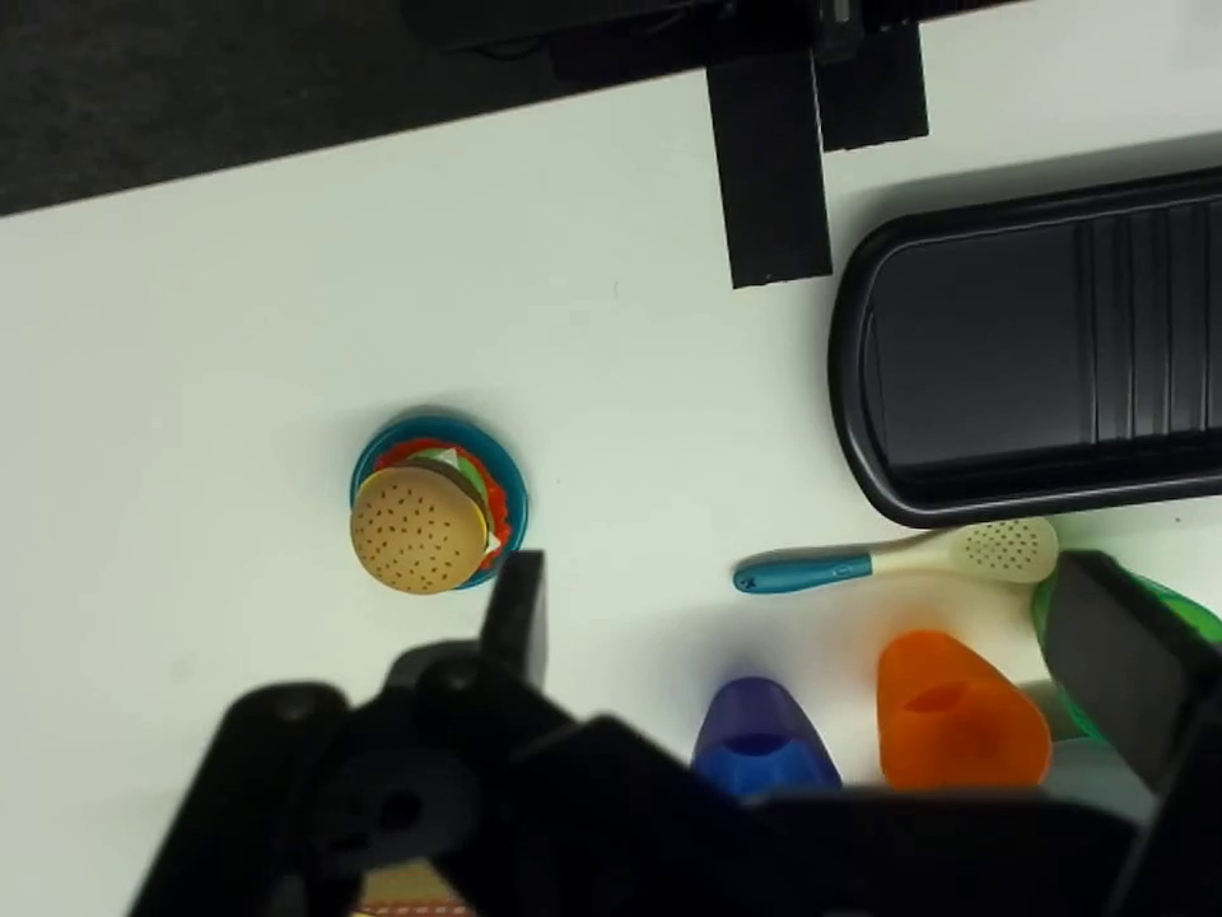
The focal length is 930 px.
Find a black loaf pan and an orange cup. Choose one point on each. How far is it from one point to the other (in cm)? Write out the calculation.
Black loaf pan: at (979, 344), depth ≈ 46.8 cm
Orange cup: at (955, 731), depth ≈ 43.3 cm
Difference across the image ≈ 18.6 cm
Depth difference = 46.8 - 43.3 = 3.5 cm
Total distance = sqrt(difference across the image^2 + depth difference^2) = sqrt(18.6^2 + 3.5^2) = 18.9 cm
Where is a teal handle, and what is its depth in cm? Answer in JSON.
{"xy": [815, 569], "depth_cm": 50.4}
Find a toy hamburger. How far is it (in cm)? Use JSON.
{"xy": [419, 530], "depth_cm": 45.8}
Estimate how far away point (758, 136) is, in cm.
45.6
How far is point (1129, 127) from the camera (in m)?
0.44
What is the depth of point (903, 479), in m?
0.48
